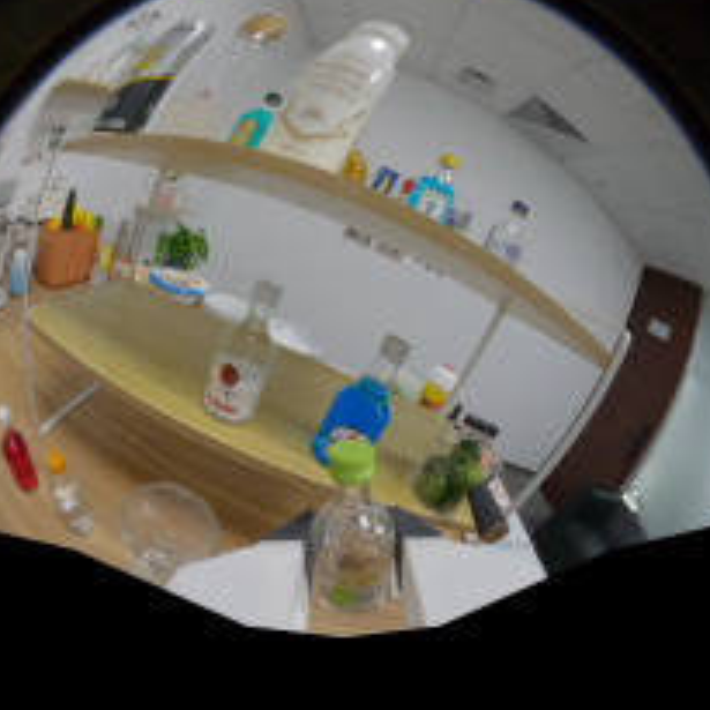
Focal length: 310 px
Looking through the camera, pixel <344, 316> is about 201.7 cm away.
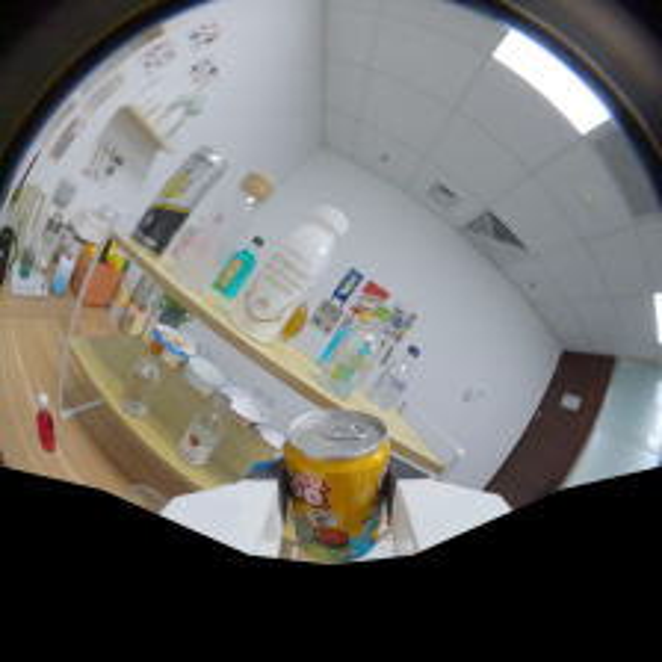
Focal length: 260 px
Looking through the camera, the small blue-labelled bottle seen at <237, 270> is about 34.0 cm away.
